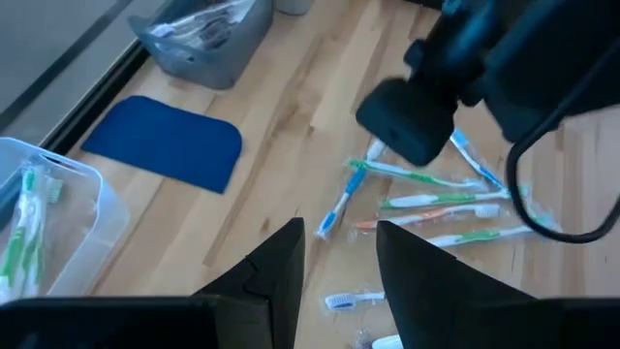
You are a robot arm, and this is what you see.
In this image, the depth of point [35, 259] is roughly 317 millimetres.
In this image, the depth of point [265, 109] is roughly 448 millimetres.
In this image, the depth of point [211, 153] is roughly 411 millimetres.
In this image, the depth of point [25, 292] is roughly 300 millimetres.
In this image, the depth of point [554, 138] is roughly 455 millimetres.
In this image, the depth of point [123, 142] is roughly 409 millimetres.
